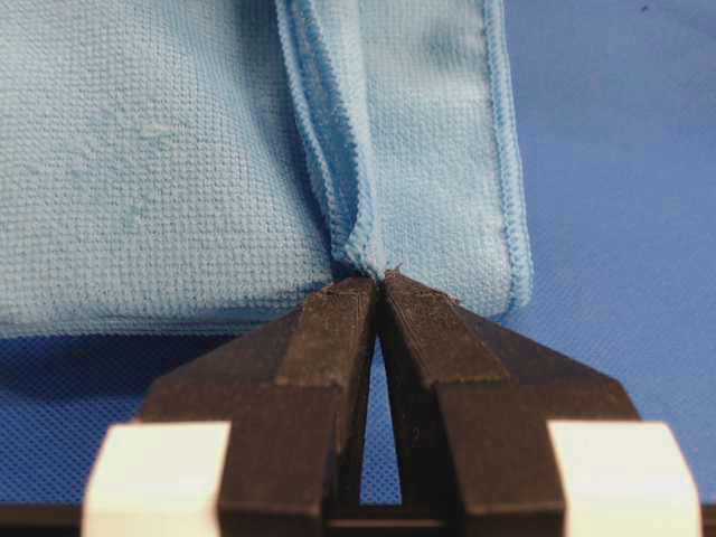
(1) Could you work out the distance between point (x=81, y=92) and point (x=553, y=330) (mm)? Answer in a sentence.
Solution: distance from point (x=81, y=92) to point (x=553, y=330) is roughly 141 mm
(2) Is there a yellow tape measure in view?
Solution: No
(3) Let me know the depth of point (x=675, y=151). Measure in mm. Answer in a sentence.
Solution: Looking through the camera, point (x=675, y=151) is about 224 mm away.
